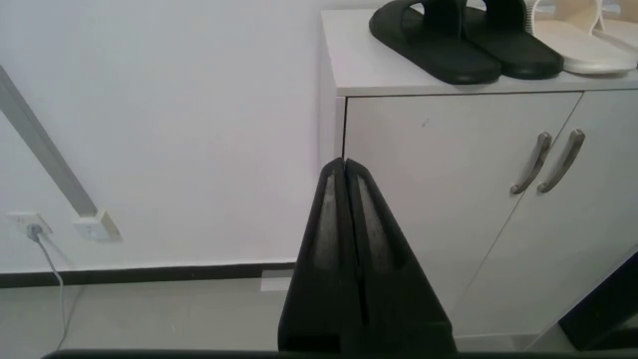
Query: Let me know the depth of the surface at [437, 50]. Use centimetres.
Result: The depth of the surface at [437, 50] is 37.2 centimetres.
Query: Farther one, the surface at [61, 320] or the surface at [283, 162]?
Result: Given the surface at [61, 320] and the surface at [283, 162], the farther one from the lens is the surface at [61, 320].
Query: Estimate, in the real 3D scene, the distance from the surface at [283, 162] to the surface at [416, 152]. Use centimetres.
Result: As the crow flies, the surface at [283, 162] to the surface at [416, 152] is 42.0 centimetres.
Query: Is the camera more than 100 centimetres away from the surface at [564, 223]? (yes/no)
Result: No.
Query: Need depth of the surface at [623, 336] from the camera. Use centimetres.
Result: The surface at [623, 336] appears at a camera distance of 86.4 centimetres.
